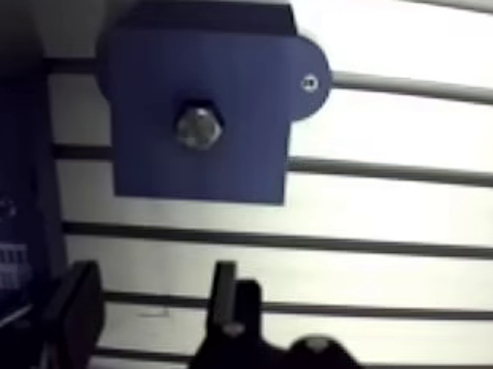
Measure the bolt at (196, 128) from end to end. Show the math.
Real size ≈ 1.9 cm
Edges: (175, 128), (222, 128)
Size in the image = 222 - 175 = 47 px
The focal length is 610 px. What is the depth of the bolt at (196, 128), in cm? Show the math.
Depth = focal length · real size / size in the image = 610 · 1.9 / 47 = 24.7 cm
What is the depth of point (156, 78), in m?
0.232
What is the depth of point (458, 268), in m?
0.365
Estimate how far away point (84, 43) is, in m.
0.292
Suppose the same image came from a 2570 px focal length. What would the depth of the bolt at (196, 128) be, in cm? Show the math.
Depth = focal length · real size / size in the image = 2570 · 1.9 / 47 = 103.9 cm
